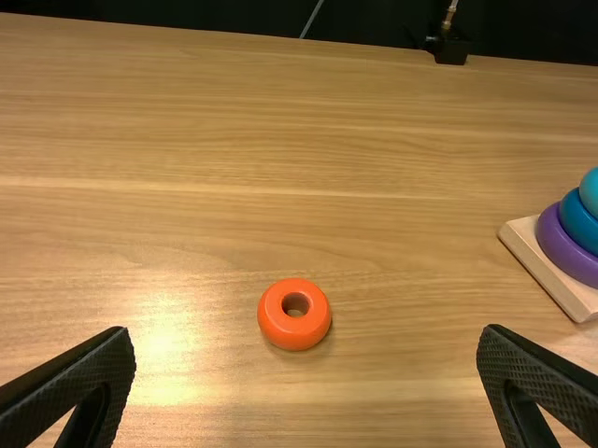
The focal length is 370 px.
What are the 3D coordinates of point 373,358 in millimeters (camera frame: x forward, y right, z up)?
(213, 42, -80)

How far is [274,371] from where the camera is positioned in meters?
0.202

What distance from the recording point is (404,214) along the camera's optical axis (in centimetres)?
30.4

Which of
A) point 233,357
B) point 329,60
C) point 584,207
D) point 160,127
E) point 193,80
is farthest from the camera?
point 329,60

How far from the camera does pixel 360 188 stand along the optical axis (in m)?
0.322

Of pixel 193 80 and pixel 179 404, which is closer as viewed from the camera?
pixel 179 404

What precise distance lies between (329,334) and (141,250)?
0.139 m

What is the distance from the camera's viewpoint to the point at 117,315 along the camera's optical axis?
0.708ft

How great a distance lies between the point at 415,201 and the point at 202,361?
0.215 metres

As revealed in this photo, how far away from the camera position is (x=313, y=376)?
0.202 m

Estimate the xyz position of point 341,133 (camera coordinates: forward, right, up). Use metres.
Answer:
(0.380, 0.041, 0.093)

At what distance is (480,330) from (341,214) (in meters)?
0.129

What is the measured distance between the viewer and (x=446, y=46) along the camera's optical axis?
1.729 feet

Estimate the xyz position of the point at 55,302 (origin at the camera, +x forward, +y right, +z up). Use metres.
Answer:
(0.216, -0.147, -0.048)

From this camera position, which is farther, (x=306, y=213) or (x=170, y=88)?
(x=170, y=88)

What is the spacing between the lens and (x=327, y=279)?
9.83 inches

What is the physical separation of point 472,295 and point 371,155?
0.165 meters

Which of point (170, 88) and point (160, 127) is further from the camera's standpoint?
point (170, 88)

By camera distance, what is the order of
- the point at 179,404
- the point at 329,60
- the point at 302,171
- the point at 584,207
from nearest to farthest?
the point at 179,404 → the point at 584,207 → the point at 302,171 → the point at 329,60

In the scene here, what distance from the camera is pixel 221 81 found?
43.1cm

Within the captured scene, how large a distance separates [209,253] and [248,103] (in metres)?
0.213

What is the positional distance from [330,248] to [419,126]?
21.8cm

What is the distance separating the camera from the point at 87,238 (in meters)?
0.252
